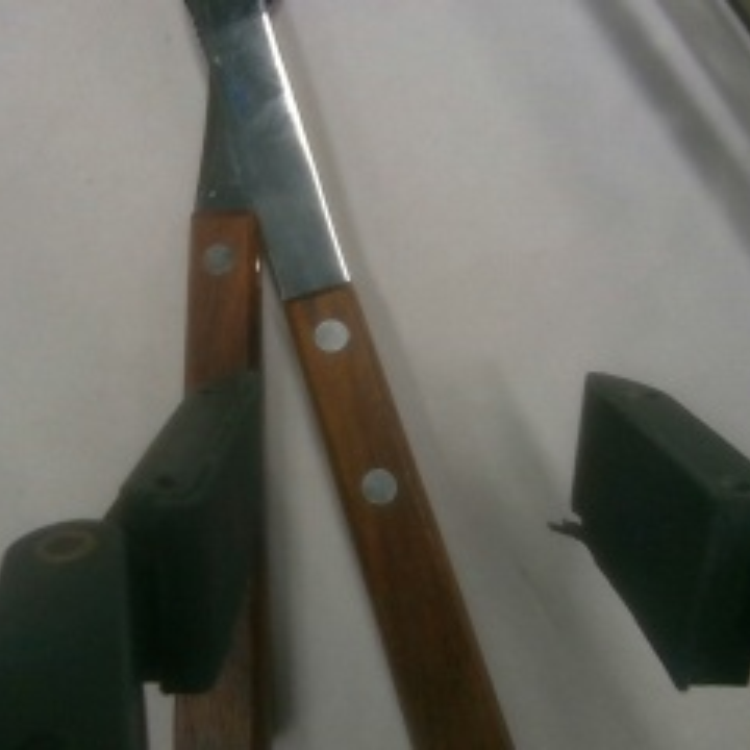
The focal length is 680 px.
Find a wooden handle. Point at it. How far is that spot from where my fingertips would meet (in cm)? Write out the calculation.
Where the fingertips would meet: pixel (412, 415), depth ≈ 11.2 cm
Wooden handle: pixel (435, 660), depth ≈ 9.5 cm
Forward = object depth − fingertip depth = 9.5 − 11.2 = -1.7 cm
Right of the fingertips ≈ 0.2 cm
Down from the fingertips ≈ 3.4 cm
Distance = √(forward² + right² + down²) = √((-1.7)² + 0.2² + 3.4²) = 3.8 cm
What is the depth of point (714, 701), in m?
0.12
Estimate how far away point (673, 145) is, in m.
0.14
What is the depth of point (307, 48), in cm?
14.4
